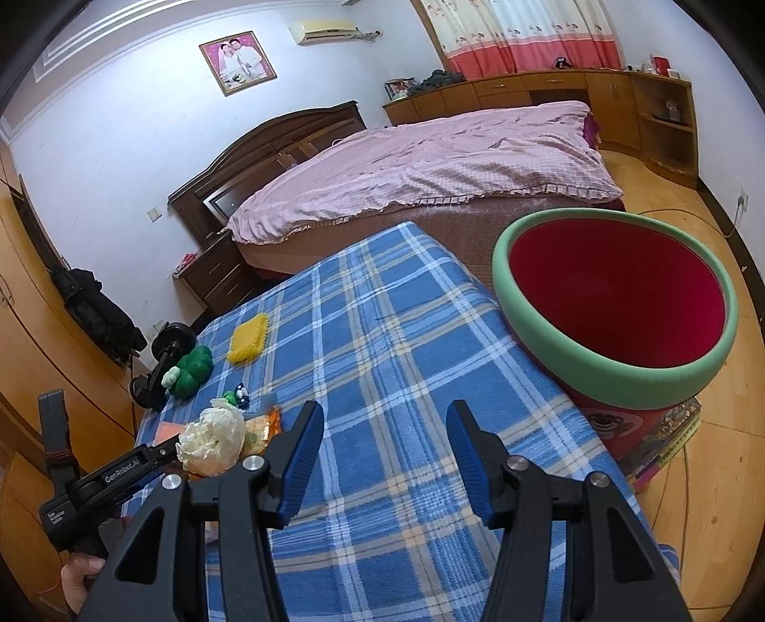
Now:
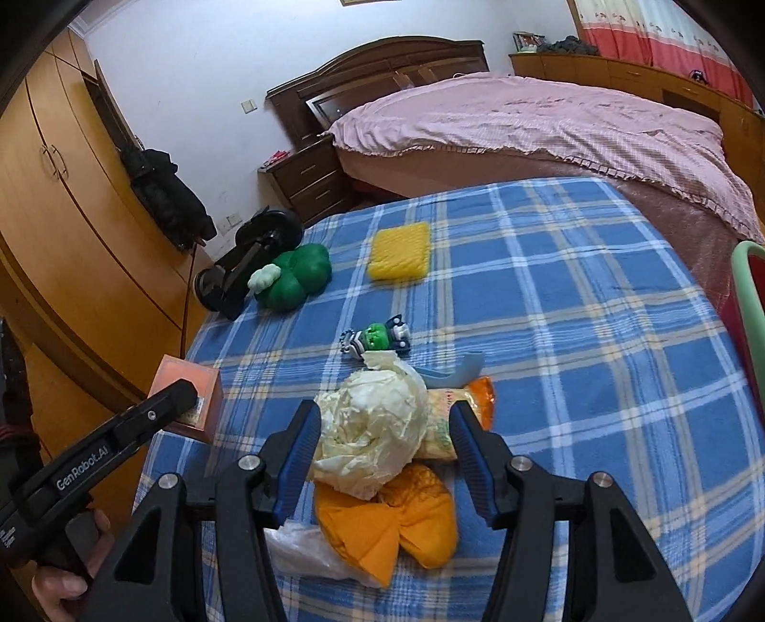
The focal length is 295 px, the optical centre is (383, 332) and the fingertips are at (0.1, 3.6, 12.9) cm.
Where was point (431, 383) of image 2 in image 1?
[249, 417]
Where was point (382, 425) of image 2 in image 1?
[220, 432]
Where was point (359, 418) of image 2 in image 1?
[208, 428]
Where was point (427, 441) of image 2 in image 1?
[250, 445]
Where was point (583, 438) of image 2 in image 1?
[338, 430]
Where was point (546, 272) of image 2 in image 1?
[333, 325]
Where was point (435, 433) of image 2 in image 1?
[253, 441]
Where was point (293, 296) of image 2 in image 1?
[190, 386]
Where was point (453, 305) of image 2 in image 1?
[273, 367]
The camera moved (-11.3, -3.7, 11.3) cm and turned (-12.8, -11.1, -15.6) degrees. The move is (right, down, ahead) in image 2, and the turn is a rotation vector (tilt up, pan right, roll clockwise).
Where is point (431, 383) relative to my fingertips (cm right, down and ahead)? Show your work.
Same point in image 1: (249, 417)
Lens distortion: too large to triangulate
Depth by eye ≈ 16.7 cm
Right of the camera = (x - centre x) × depth / focal length = (431 - 383) × 16.7 / 295 = 2.7 cm
Down from the camera = (y - centre y) × depth / focal length = (383 - 332) × 16.7 / 295 = 2.9 cm
From the fingertips = (right, down, depth) - fingertips = (2.7, 2.9, 16.7) - (0.1, 3.6, 12.9) = (2.6, -0.7, 3.8) cm
Is that point where the fingertips would close? no
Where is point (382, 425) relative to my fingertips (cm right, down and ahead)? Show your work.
Same point in image 1: (220, 432)
Lens distortion: too large to triangulate
Depth by eye ≈ 11.1 cm
Right of the camera = (x - centre x) × depth / focal length = (382 - 383) × 11.1 / 295 = 0.0 cm
Down from the camera = (y - centre y) × depth / focal length = (425 - 332) × 11.1 / 295 = 3.5 cm
From the fingertips = (right, down, depth) - fingertips = (0.0, 3.5, 11.1) - (0.1, 3.6, 12.9) = (-0.1, -0.1, -1.8) cm
Is that point where the fingertips would close? yes
